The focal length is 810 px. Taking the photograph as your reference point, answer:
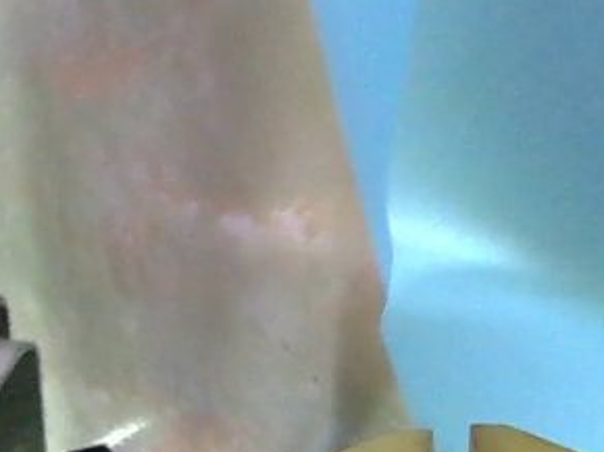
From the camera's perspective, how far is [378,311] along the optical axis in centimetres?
16.2

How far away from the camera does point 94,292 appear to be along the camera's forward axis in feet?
0.97

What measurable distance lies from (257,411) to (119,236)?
7.4 cm

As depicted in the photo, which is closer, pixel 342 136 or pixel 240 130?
pixel 342 136

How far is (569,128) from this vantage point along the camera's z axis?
0.329 feet

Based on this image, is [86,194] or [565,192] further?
[86,194]

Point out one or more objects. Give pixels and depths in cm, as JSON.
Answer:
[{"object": "plane", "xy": [525, 211], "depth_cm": 10.7}]

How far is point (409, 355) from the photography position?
147 millimetres

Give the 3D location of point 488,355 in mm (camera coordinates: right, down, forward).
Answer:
(29, 20, 127)

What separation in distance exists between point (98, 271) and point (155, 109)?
0.09 metres

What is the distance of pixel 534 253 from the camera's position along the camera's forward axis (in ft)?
0.36

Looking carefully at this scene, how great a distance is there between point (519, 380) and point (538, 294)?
0.02 m

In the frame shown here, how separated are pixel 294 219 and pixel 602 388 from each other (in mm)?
80

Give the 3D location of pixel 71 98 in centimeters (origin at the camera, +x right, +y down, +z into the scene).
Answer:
(-6.9, -3.9, 25.7)

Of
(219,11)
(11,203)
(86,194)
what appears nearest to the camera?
(219,11)

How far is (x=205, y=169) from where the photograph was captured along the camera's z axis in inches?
7.94

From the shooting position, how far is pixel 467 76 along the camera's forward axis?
105 mm

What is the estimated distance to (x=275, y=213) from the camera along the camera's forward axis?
0.18 metres
